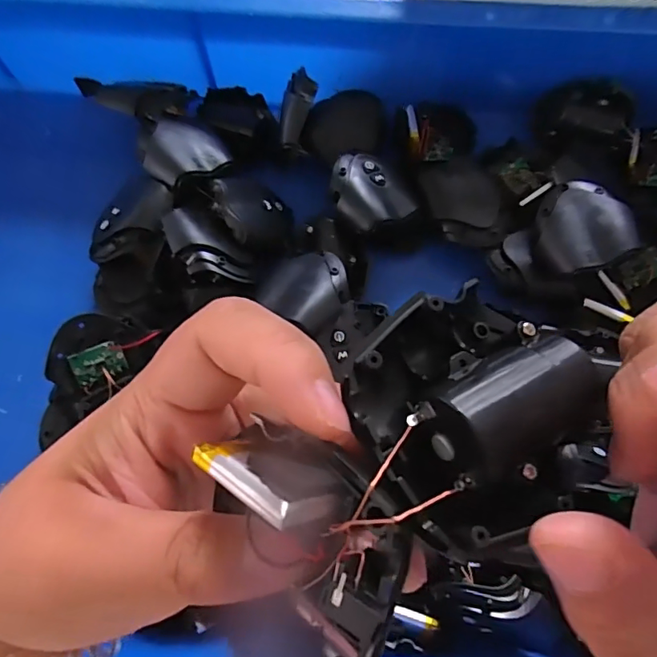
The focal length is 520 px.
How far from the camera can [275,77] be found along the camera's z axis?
1.118 ft

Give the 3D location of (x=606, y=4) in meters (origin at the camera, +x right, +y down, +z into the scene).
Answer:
(0.161, -0.187, 0.298)

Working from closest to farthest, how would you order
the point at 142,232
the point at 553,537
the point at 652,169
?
1. the point at 553,537
2. the point at 142,232
3. the point at 652,169

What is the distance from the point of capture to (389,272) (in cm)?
32.8

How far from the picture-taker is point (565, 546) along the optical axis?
8.9 cm

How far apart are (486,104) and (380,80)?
0.238 ft

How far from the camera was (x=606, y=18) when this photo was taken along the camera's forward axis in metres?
0.299

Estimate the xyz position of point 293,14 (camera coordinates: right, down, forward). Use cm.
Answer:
(-2.0, -18.2, 30.2)

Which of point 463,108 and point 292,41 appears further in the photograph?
point 463,108

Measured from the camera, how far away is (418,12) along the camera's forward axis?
0.303m

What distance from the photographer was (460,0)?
30.2 centimetres

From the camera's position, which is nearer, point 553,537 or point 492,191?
point 553,537

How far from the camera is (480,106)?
0.348 m

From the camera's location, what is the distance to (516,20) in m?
0.302

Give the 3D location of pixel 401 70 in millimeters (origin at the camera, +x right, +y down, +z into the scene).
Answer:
(48, -171, 345)

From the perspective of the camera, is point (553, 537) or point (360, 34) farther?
point (360, 34)

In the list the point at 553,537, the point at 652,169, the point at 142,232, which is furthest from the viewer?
the point at 652,169

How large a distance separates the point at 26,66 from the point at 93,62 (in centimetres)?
5.3

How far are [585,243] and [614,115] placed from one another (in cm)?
10.5

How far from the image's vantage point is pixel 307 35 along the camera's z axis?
0.316 meters

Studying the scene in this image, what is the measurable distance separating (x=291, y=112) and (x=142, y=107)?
9.2 centimetres

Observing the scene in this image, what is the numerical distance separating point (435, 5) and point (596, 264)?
0.578 ft

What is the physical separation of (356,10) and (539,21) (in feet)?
0.349
